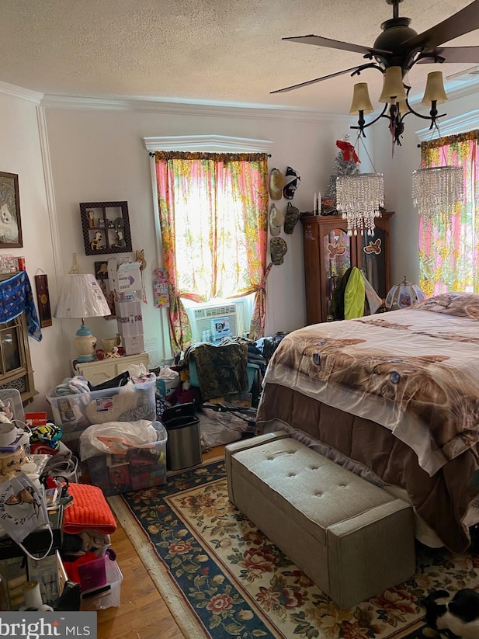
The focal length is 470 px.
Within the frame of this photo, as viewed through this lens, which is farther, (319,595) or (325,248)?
(325,248)

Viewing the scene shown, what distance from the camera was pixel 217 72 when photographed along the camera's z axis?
129 inches

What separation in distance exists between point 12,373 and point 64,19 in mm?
2169

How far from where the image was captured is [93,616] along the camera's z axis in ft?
5.42

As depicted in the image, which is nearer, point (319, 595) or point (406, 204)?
point (319, 595)

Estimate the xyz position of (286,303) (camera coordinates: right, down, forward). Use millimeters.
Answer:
(477, -160, 4856)

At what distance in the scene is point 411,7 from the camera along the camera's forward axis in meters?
2.40

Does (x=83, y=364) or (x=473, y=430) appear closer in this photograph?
(x=473, y=430)

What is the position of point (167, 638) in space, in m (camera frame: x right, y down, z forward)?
(-0.29, 1.26, 1.88)

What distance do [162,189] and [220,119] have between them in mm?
879

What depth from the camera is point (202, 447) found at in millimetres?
3523

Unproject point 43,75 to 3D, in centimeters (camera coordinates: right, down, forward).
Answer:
(-129, -161, 310)

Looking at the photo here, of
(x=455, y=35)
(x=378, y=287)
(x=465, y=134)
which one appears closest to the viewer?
(x=455, y=35)

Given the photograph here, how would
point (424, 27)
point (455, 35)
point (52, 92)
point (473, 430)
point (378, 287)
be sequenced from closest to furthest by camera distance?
1. point (455, 35)
2. point (473, 430)
3. point (424, 27)
4. point (52, 92)
5. point (378, 287)

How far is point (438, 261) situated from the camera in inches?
180

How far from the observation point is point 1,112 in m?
3.21

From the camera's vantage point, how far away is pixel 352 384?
2572mm

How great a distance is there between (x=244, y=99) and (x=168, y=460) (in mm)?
3017

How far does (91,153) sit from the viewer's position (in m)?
3.80

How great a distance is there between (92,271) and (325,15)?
249 cm

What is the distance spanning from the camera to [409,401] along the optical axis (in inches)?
87.6

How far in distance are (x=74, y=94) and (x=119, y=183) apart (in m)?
0.72

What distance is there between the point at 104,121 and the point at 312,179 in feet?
6.93
